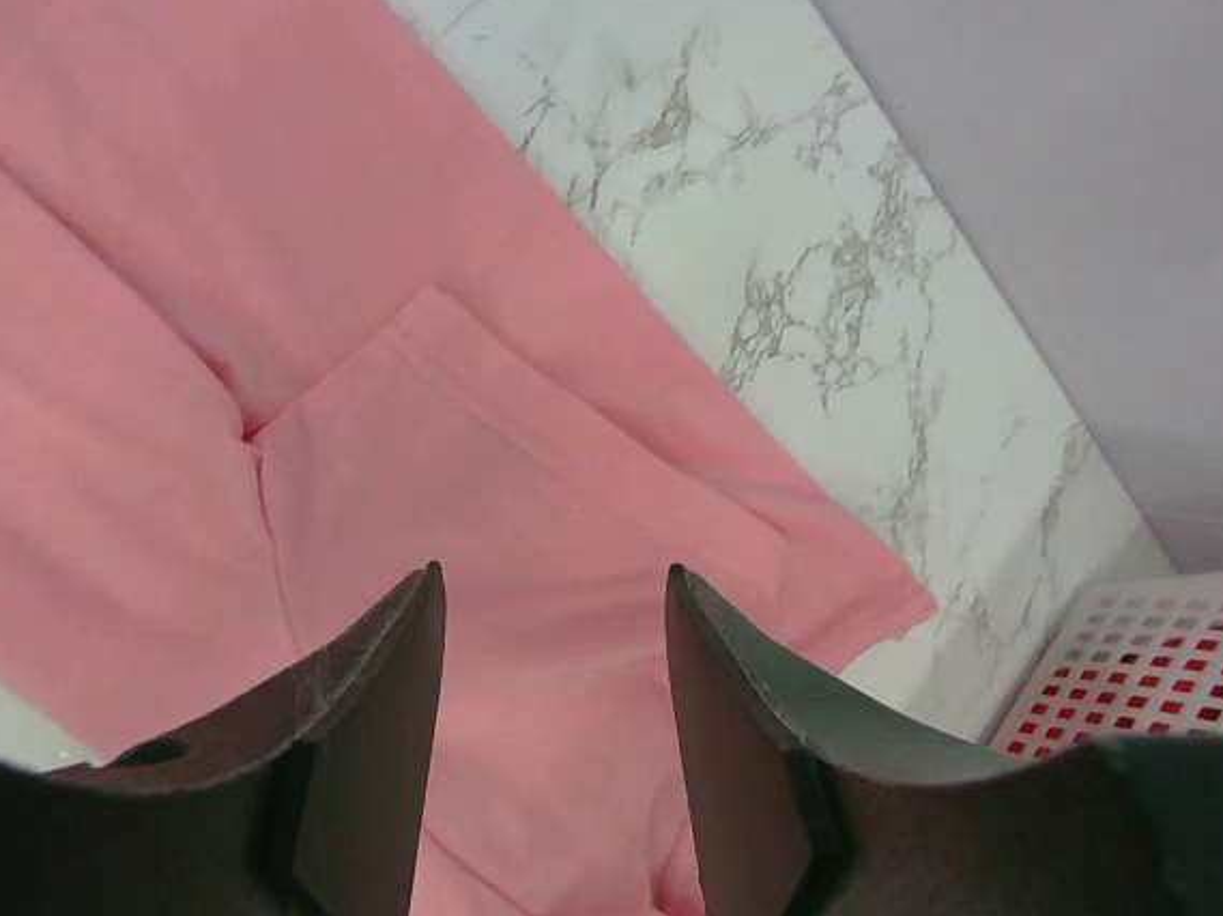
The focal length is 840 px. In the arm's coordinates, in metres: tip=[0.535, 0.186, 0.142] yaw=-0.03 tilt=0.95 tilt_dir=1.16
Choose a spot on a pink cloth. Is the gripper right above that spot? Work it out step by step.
Pink cloth: at (250, 336)
Spot straight below the gripper: (373, 538)
Offset right in the image ~ -0.035 m
Offset up in the image ~ 0.060 m
Image right, in the arm's axes = (cos(yaw), sin(yaw)) = (cos(-0.03), sin(-0.03)) = (1.000, -0.030)
Image up, in the arm's axes = (-sin(yaw), cos(yaw)) = (0.030, 1.000)
Move = offset right * image right + offset up * image up = -0.035 * (1.000, -0.030) + 0.060 * (0.030, 1.000) = (-0.033, 0.061) m
Target = tip + move = (0.535, 0.186) + (-0.033, 0.061) = (0.502, 0.247) m
Length of the move = sqrt((-0.033)**2 + 0.061**2) = 0.069 m
Lined up (within 0.02 m)? 0.069 >= 0.02, so no
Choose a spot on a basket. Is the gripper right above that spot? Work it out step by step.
Basket: at (1148, 654)
Spot straight below the gripper: (373, 538)
Offset right in the image ~ 0.303 m
Offset up in the image ~ -0.057 m
Image right, in the arm's axes = (cos(yaw), sin(yaw)) = (cos(-0.03), sin(-0.03)) = (1.000, -0.030)
Image up, in the arm's axes = (-sin(yaw), cos(yaw)) = (0.030, 1.000)
Move = offset right * image right + offset up * image up = 0.303 * (1.000, -0.030) + (-0.057) * (0.030, 1.000) = (0.301, -0.066) m
Target = tip + move = (0.535, 0.186) + (0.301, -0.066) = (0.836, 0.120) m
Length of the move = sqrt(0.301**2 + (-0.066)**2) = 0.308 m
Lined up (within 0.02 m)? 0.308 >= 0.02, so no
